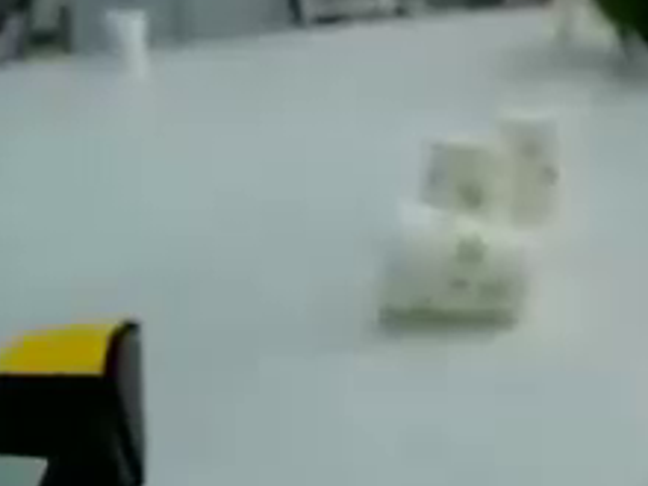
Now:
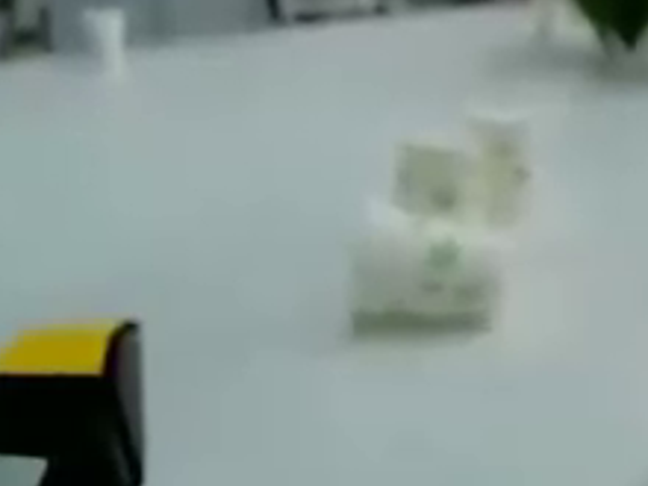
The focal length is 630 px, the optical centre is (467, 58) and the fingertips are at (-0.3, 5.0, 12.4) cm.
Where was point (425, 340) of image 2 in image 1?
[450, 336]
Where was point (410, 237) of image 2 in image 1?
[439, 234]
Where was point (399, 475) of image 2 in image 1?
[424, 468]
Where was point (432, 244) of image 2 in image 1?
[460, 241]
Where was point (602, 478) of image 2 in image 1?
[627, 472]
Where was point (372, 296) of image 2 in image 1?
[400, 292]
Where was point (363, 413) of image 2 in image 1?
[389, 408]
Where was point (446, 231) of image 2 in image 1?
[473, 229]
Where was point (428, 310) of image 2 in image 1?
[454, 307]
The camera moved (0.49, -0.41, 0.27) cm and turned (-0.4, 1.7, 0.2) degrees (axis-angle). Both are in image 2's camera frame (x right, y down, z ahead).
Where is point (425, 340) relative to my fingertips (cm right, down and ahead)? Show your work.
Same point in image 1: (450, 336)
Lens distortion: too large to triangulate
Depth: about 33.5 cm
Right of the camera: about -2.4 cm
Down from the camera: about 16.1 cm
From the fingertips = (right, down, depth) - fingertips = (-2.4, 16.1, 33.5) - (-0.3, 5.0, 12.4) = (-2.1, 11.1, 21.1) cm
Would closing now pinch that exact spot? no
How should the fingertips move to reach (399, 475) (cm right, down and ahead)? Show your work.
Same point in image 1: (424, 468)
Lens distortion: too large to triangulate
Depth: about 23.4 cm
Right of the camera: about -3.1 cm
Down from the camera: about 18.5 cm
From the fingertips = (right, down, depth) - fingertips = (-3.1, 18.5, 23.4) - (-0.3, 5.0, 12.4) = (-2.8, 13.5, 11.0) cm
Would closing now pinch that exact spot? no
